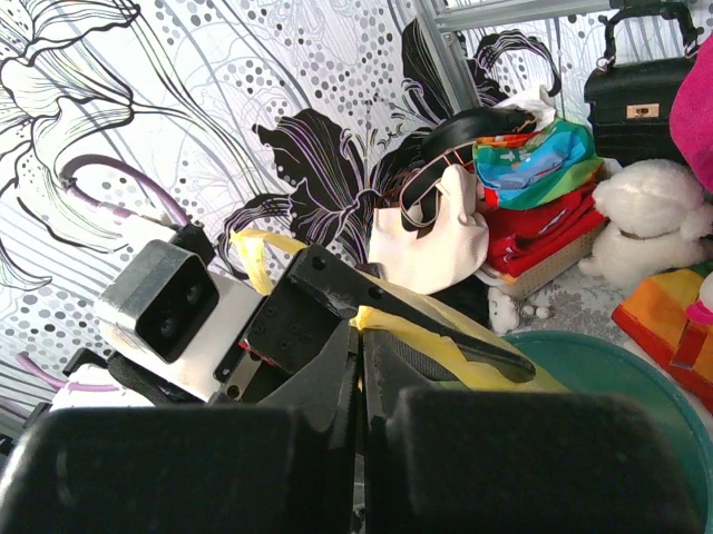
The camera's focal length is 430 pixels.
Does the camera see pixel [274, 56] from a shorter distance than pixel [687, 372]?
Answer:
nope
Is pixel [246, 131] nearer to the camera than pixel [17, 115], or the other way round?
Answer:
pixel [17, 115]
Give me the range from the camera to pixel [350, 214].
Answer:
935 millimetres
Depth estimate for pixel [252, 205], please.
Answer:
819 millimetres
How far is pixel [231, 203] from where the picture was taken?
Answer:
796 millimetres
